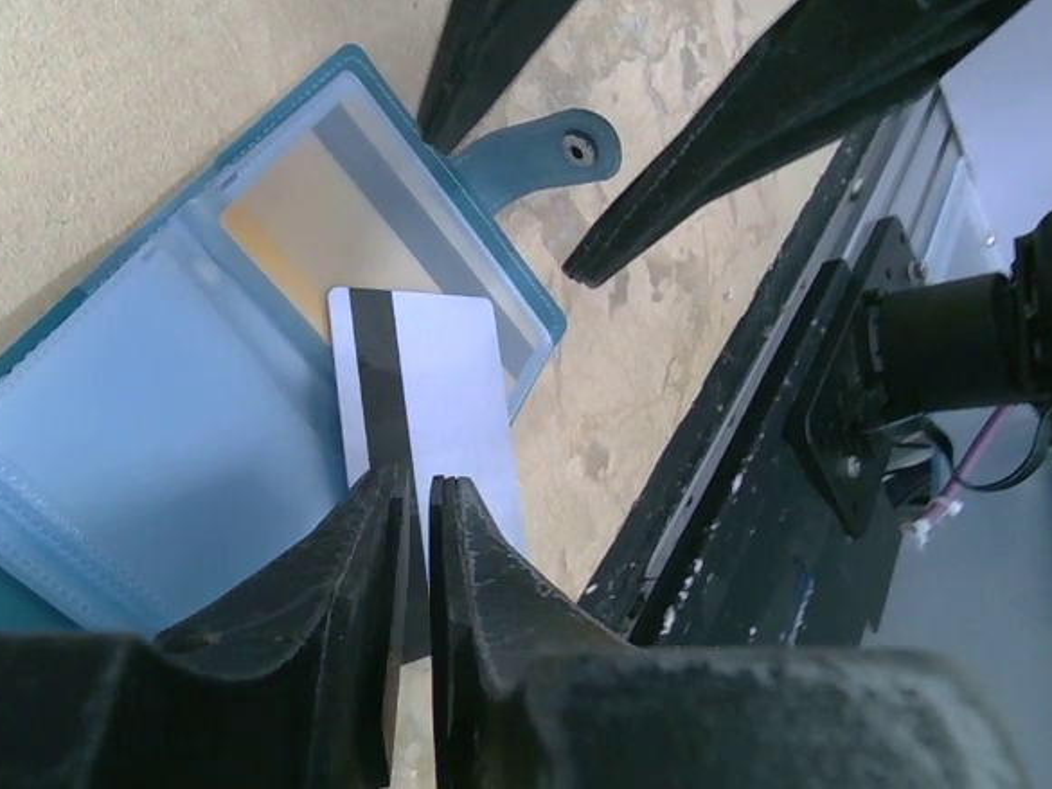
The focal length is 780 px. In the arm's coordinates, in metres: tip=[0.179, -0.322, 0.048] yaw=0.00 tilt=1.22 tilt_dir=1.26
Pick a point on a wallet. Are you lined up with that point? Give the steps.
Wallet: at (126, 466)
Going straight down, the gripper lands at: (314, 502)
Offset right in the image ≈ -0.046 m
Offset up in the image ≈ 0.003 m
Image right, in the arm's axes = (cos(yaw), sin(yaw)) = (cos(0.00), sin(0.00)) = (1.000, 0.000)
Image up, in the arm's axes = (-sin(yaw), cos(yaw)) = (0.000, 1.000)
Move = offset right × image right + offset up × image up = -0.046 × (1.000, 0.000) + 0.003 × (0.000, 1.000) = (-0.046, 0.003) m
New position = tip + move = (0.179, -0.322) + (-0.046, 0.003) = (0.133, -0.319) m
Distance to move = √((-0.046)² + 0.003²) = 0.046 m
Lined up (within 0.02 m)? 0.046 ≥ 0.02, so no
